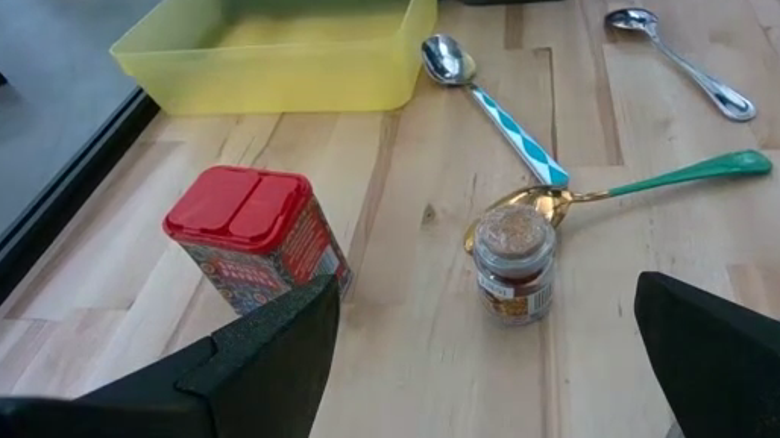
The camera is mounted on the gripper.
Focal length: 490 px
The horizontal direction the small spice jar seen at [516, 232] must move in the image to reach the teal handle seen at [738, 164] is right.
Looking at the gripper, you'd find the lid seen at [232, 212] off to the left in this shot.
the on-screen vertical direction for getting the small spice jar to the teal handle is up
